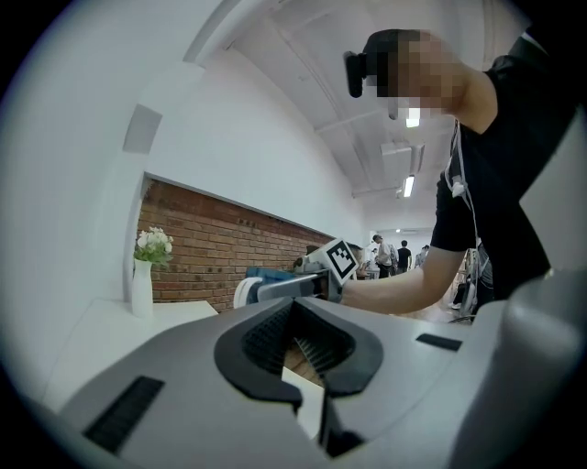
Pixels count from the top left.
Could you figure out which of the point at (x=360, y=164) and the cup located at (x=267, y=274) is farther away? Answer in a sentence.
Answer: For the point at (x=360, y=164) versus the cup located at (x=267, y=274), the deeper object is the point at (x=360, y=164).
Could you figure out which of the point at (x=275, y=171) and the point at (x=343, y=131) is farther away? Answer in a sentence.
Answer: For the point at (x=275, y=171) versus the point at (x=343, y=131), the deeper object is the point at (x=343, y=131).
Could you figure out which of the point at (x=284, y=219) and the point at (x=364, y=245) is farther away? Answer in a sentence.
Answer: For the point at (x=284, y=219) versus the point at (x=364, y=245), the deeper object is the point at (x=364, y=245).
Could you figure out which of the point at (x=239, y=127) and the point at (x=371, y=226) is farther away? Answer in a sentence.
Answer: For the point at (x=239, y=127) versus the point at (x=371, y=226), the deeper object is the point at (x=371, y=226).
Let me check the distance from the cup located at (x=267, y=274) to the point at (x=239, y=127). Roughly is fine. Answer in a sentence.
Answer: The actual distance between the cup located at (x=267, y=274) and the point at (x=239, y=127) is close to 1.2 m.
